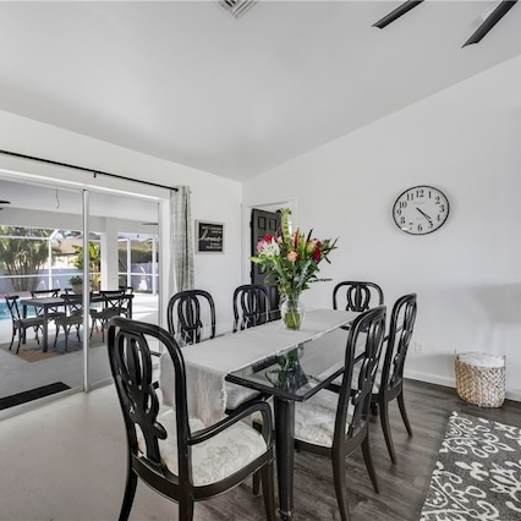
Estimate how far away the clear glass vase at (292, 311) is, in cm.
237.1
